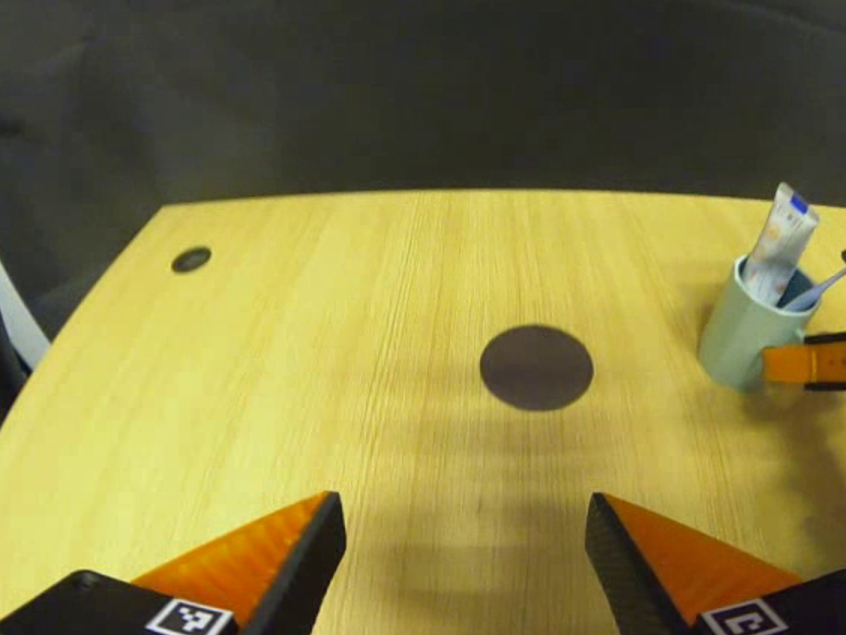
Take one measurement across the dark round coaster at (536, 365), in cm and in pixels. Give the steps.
True span ≈ 8.7 cm
Edge pixels: (480, 368), (593, 368)
Span in the image = 593 − 480 = 113 px
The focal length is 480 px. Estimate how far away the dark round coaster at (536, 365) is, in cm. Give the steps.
Depth = focal length × true span ÷ span in the image = 480 × 8.7 ÷ 113 = 37.0 cm
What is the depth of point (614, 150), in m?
0.53
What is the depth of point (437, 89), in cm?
46.9
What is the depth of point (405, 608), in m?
0.22
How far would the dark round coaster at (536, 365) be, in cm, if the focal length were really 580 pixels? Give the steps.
Depth = focal length × true span ÷ span in the image = 580 × 8.7 ÷ 113 = 44.7 cm
